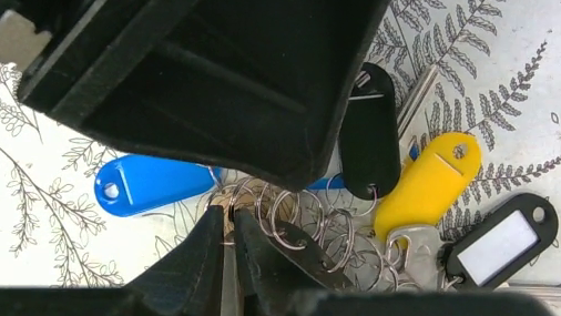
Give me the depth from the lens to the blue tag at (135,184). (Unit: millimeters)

162 mm.

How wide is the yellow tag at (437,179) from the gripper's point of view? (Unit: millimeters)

Close to 21 mm.

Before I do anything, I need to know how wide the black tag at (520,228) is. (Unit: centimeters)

2.1 cm or so.

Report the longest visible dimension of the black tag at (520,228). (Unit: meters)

I'd say 0.044 m.

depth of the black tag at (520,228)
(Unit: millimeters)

Its depth is about 158 mm.

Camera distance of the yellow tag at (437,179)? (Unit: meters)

The yellow tag at (437,179) sits about 0.154 m away.

